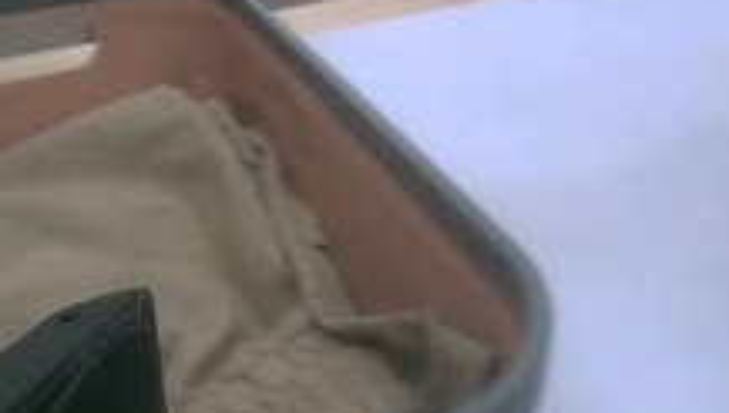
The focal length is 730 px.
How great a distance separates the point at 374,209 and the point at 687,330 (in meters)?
0.14

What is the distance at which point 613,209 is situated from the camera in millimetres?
328

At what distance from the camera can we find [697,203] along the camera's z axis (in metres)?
0.33

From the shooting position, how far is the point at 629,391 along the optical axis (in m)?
0.24

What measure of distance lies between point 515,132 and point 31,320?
25.1cm

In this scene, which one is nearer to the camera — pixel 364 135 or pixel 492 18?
pixel 364 135

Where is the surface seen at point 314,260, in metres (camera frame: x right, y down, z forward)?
(-0.016, 0.018, 0.245)

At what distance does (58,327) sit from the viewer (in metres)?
0.08

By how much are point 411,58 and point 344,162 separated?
241 millimetres

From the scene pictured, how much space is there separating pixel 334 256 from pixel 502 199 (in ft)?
0.38

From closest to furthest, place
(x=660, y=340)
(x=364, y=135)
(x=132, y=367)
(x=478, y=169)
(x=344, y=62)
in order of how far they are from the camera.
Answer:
1. (x=132, y=367)
2. (x=364, y=135)
3. (x=660, y=340)
4. (x=478, y=169)
5. (x=344, y=62)

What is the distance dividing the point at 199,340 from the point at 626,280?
0.553 ft

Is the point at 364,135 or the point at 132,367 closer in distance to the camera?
the point at 132,367

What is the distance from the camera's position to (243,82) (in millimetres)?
313

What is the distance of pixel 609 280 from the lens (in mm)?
288

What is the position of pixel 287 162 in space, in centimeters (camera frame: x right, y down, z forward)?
(-2.9, -1.6, 28.2)

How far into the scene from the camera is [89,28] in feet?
1.05

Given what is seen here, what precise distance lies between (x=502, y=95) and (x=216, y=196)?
20.7cm

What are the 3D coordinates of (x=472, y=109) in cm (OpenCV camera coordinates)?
(6.0, -5.3, 40.7)

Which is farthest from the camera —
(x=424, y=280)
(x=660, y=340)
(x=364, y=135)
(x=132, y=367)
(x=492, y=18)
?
(x=492, y=18)

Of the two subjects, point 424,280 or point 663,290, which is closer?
point 424,280

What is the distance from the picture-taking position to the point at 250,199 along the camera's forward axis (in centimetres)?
26.5

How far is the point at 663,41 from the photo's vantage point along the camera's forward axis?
18.96 inches
